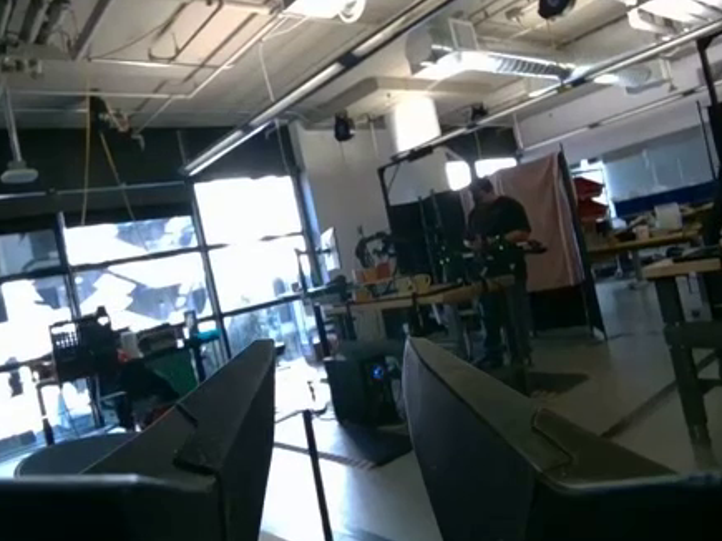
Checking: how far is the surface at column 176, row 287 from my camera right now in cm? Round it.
499 centimetres, roughly.
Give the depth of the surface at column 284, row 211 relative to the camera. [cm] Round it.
It's roughly 561 centimetres from the lens.
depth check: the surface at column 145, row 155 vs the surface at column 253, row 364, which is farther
The farther one is the surface at column 145, row 155.
